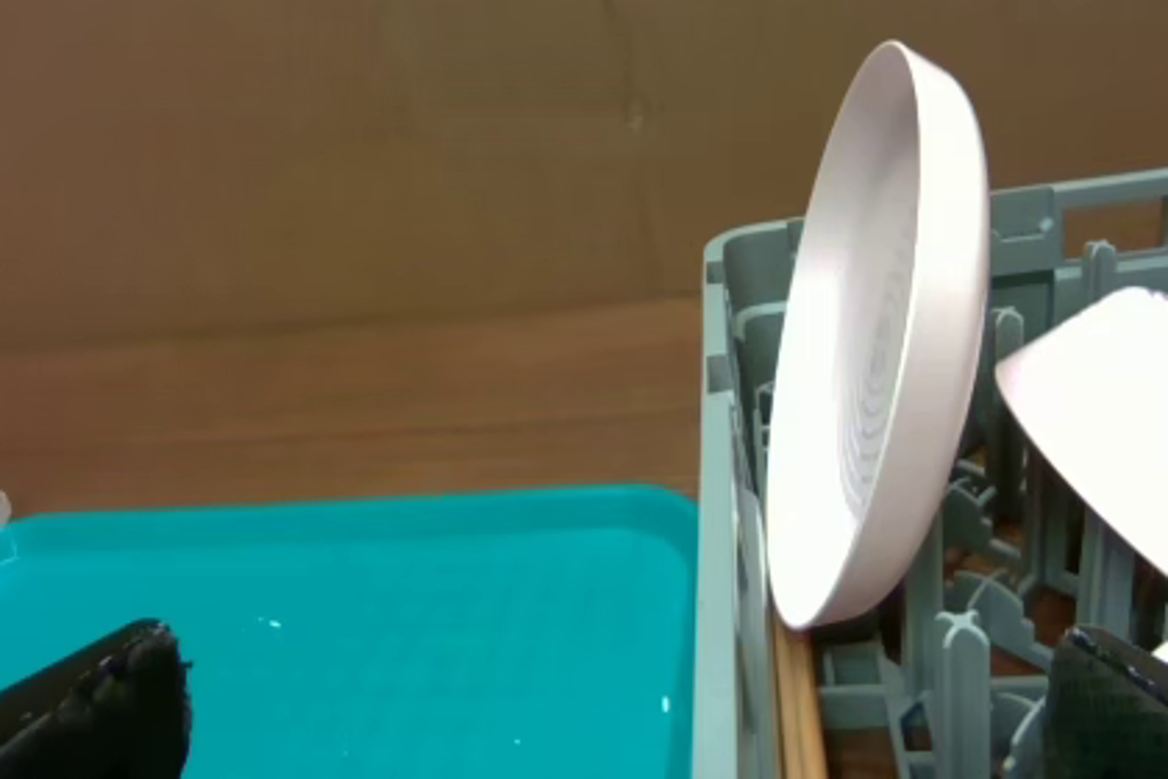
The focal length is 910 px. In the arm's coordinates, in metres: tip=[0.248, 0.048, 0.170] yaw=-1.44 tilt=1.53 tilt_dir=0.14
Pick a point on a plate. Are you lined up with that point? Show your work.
Plate: at (882, 215)
Where the gripper would land if it went straight down: below the picture
Error right in the picture ≈ 0.091 m
Error up in the picture ≈ 0.255 m
Picture right, in the arm's axes = (cos(yaw), sin(yaw)) = (cos(-1.44), sin(-1.44)) = (0.130, -0.991)
Picture up, in the arm's axes = (-sin(yaw), cos(yaw)) = (0.991, 0.130)
Move = error right · picture right + error up · picture up = 0.091 · (0.130, -0.991) + 0.255 · (0.991, 0.130) = (0.265, -0.057) m
Goal = tip + move = (0.248, 0.048) + (0.265, -0.057) = (0.513, -0.009) m
Distance to move = √(0.265² + (-0.057)²) = 0.271 m
Lined up (within 0.02 m)? 0.271 ≥ 0.02, so no
